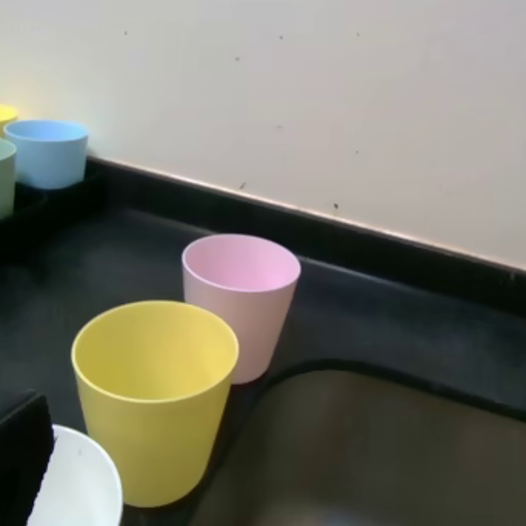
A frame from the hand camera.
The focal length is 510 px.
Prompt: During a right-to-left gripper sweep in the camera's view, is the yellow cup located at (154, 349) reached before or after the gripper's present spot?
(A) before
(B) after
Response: (B)

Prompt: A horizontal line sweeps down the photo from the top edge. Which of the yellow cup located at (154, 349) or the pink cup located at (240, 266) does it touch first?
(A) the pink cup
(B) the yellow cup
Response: (A)

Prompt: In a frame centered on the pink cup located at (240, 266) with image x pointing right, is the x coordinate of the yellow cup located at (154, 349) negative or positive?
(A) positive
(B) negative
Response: (B)

